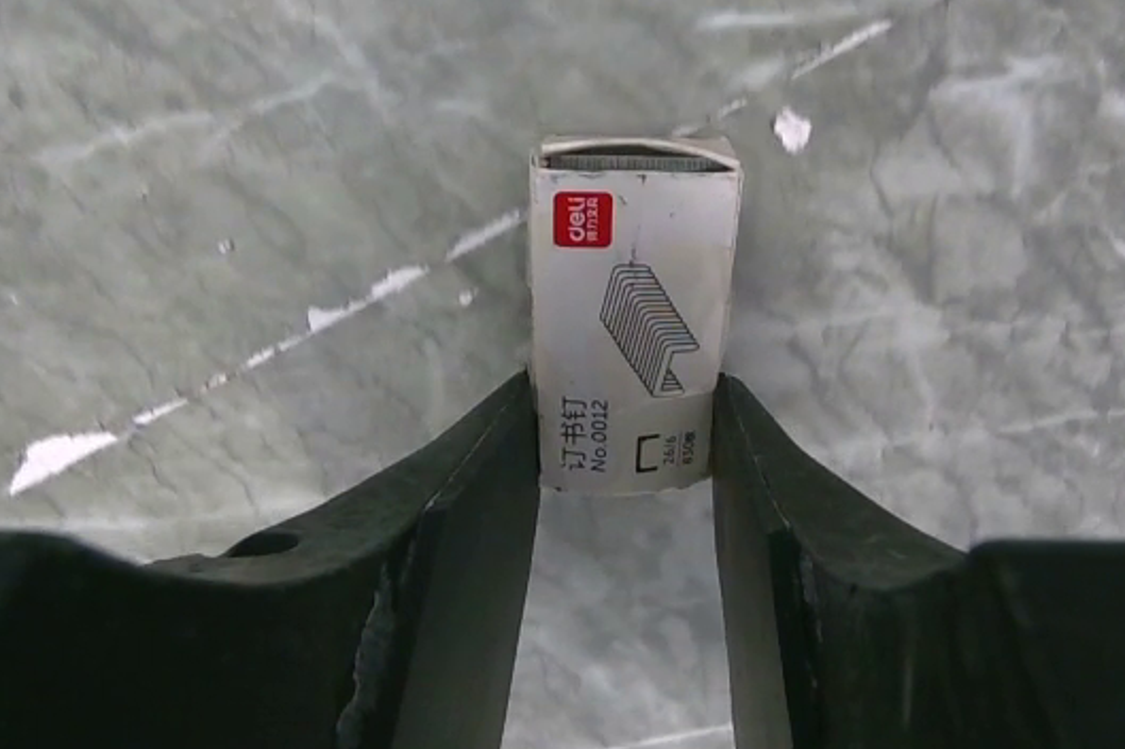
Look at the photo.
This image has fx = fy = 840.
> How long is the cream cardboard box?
5.8 cm
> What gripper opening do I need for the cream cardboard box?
3.0 cm
